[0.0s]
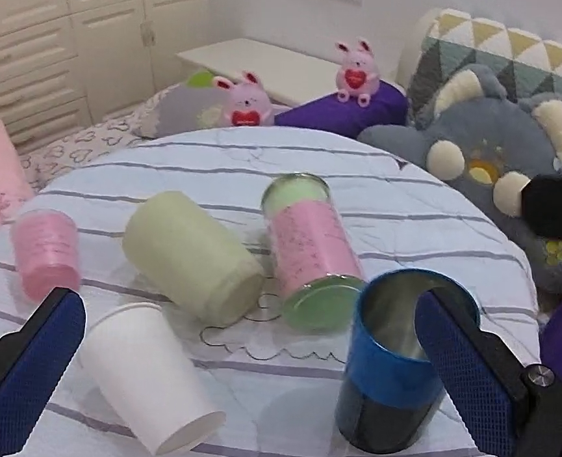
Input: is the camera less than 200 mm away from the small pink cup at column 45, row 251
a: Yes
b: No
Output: b
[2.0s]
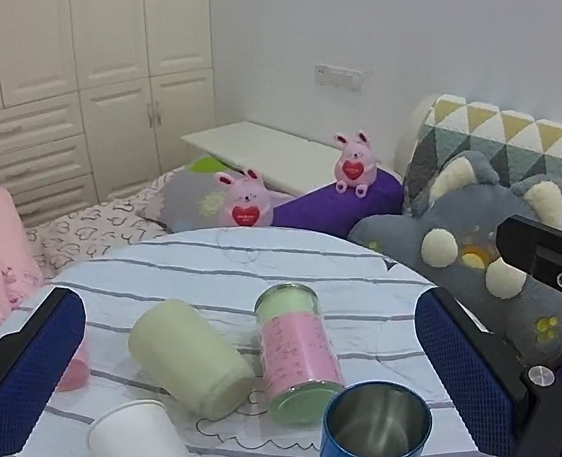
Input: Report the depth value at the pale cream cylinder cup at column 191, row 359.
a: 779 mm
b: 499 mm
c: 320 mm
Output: c
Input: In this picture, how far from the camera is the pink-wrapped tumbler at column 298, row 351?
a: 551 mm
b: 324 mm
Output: b
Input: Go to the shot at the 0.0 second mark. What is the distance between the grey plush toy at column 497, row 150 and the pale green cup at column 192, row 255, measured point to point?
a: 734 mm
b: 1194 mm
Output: a
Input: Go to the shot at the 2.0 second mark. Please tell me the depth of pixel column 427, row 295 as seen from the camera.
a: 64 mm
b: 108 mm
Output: b
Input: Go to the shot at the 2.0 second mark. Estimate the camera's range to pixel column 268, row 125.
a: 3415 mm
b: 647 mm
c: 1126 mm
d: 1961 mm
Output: d
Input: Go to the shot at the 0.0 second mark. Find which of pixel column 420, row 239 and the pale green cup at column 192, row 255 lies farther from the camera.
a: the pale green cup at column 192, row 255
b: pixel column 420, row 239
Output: b
